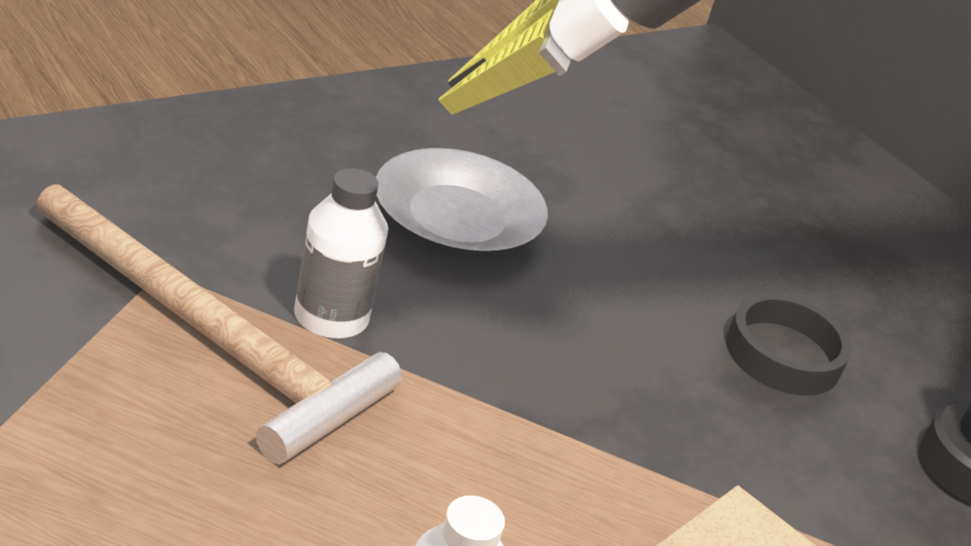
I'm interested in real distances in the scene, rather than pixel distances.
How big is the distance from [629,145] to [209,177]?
15.59 inches

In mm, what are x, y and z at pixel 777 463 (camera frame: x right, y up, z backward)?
(203, -133, -958)

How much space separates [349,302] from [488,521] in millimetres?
283

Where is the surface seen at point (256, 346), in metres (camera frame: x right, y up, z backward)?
(-0.151, -0.048, -0.905)

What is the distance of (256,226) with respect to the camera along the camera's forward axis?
1.050 meters

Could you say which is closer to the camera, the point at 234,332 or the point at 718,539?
the point at 718,539

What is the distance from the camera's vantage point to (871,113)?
54.04 inches

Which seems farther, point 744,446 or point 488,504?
point 744,446

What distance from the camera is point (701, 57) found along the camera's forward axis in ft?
4.748

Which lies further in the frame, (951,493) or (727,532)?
(951,493)

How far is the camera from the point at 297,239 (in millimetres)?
1048

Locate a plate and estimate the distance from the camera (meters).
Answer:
[461, 199], 1.130 meters

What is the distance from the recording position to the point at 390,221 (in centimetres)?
109.2

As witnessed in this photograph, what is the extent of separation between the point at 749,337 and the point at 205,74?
195.3cm

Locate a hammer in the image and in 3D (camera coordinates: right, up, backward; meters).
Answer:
(232, 334), at (-0.168, -0.041, -0.912)

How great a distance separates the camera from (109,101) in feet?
8.586

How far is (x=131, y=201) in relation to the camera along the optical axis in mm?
1042

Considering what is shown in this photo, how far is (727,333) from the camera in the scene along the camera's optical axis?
3.499ft

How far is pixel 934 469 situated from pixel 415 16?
2362 millimetres
